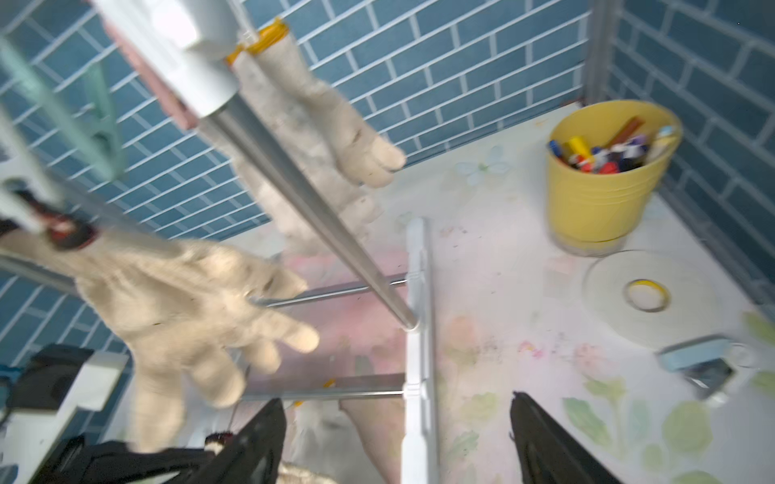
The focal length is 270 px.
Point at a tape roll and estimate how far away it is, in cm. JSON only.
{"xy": [646, 295], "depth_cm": 33.4}
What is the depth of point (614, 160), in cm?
31.8
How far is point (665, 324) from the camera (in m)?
0.312
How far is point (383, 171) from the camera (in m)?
0.326
